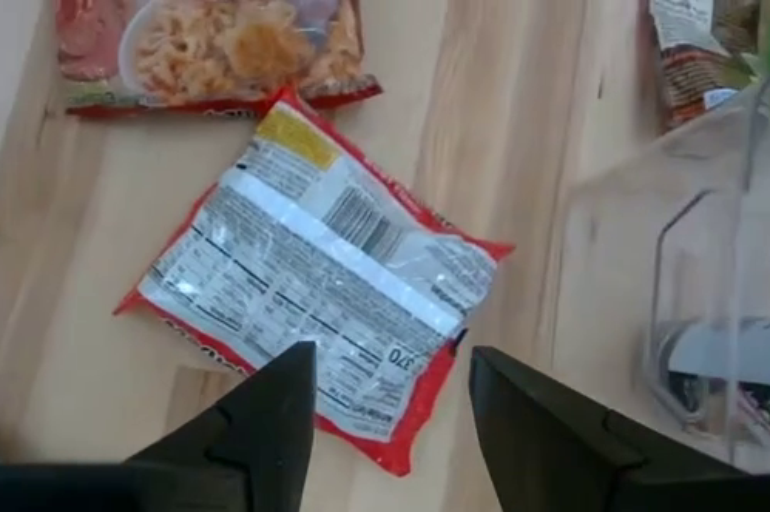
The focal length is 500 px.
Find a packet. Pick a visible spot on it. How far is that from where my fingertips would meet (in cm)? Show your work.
Where the fingertips would meet: pixel (397, 365), depth ≈ 10.9 cm
Packet: pixel (199, 56), depth ≈ 19.6 cm
Ahead = object depth - fingertip depth = 19.6 - 10.9 = 8.7 cm
Right of the fingertips ≈ -6.9 cm
Down from the fingertips ≈ -10.7 cm
Total distance = sqrt(ahead^2 + right^2 + down^2) = sqrt(8.7^2 + (-6.9)^2 + (-10.7)^2) = 15.4 cm
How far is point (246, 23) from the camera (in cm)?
19.6
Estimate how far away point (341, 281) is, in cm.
18.8
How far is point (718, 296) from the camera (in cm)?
27.7
